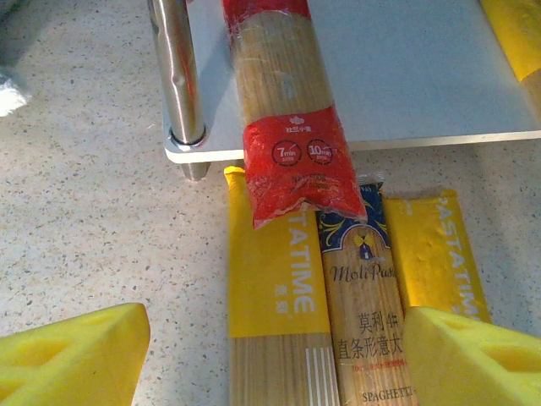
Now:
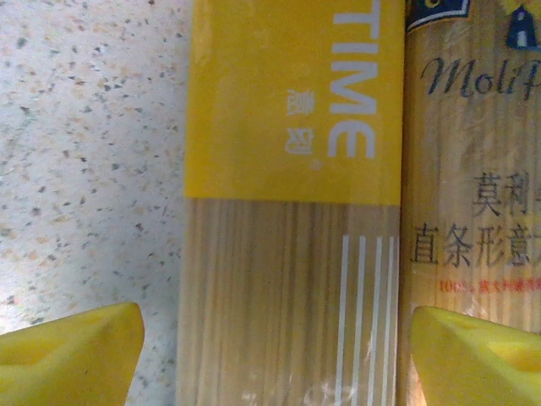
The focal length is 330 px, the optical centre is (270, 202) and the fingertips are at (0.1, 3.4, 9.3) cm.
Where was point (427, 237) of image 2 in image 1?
[343, 345]
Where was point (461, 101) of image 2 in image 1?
[347, 283]
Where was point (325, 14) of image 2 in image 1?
[286, 252]
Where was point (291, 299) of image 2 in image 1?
[286, 384]
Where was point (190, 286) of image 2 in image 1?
[235, 384]
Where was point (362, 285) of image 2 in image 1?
[317, 373]
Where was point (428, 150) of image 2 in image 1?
[338, 305]
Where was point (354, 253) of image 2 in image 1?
[311, 356]
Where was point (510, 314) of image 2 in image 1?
[387, 379]
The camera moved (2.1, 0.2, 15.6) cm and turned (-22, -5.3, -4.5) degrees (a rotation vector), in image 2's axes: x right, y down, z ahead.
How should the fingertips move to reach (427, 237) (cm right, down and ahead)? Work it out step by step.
Same point in image 1: (343, 345)
Lens distortion: small
With the camera's turn undone = (343, 345) rotated by (22, 5.3, 4.5) degrees = (362, 218)
Shift in x = 362 - 427 = -65 px
Pixels from centre = 362 - 270 = 92 px
Depth = (focal length * move right - pixels from centre * move ahead) / shift = (330 * 2.1 - 92 * 15.6) / (-65) = (693 - 1435.2) / (-65) = -742.2 / (-65) = 11.4 cm
Right of the camera = (x - centre x) * depth / focal length = (427 - 270) * 11.4 / 330 = 5.4 cm
Down from the camera = (y - centre y) * depth / focal length = (237 - 202) * 11.4 / 330 = 1.2 cm
Offset = (right, down, depth) - fingertips = (5.4, 1.2, 11.4) - (0.1, 3.4, 9.3) = (5.3, -2.2, 2.1) cm
Would closing now pinch that exact spot? no
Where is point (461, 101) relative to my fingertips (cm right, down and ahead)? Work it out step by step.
Same point in image 1: (347, 283)
Lens distortion: small
With the camera's turn undone = (347, 283) rotated by (22, 5.3, 4.5) degrees = (376, 162)
Shift in x = 376 - 461 = -85 px
Pixels from centre = 376 - 270 = 106 px
Depth = (focal length * move right - pixels from centre * move ahead) / shift = (330 * 2.1 - 106 * 15.6) / (-85) = (693 - 1653.6) / (-85) = -960.6 / (-85) = 11.3 cm
Right of the camera = (x - centre x) * depth / focal length = (461 - 270) * 11.3 / 330 = 6.5 cm
Down from the camera = (y - centre y) * depth / focal length = (101 - 202) * 11.3 / 330 = -3.5 cm
Offset = (right, down, depth) - fingertips = (6.5, -3.5, 11.3) - (0.1, 3.4, 9.3) = (6.4, -6.9, 2.0) cm
Would closing now pinch that exact spot? no
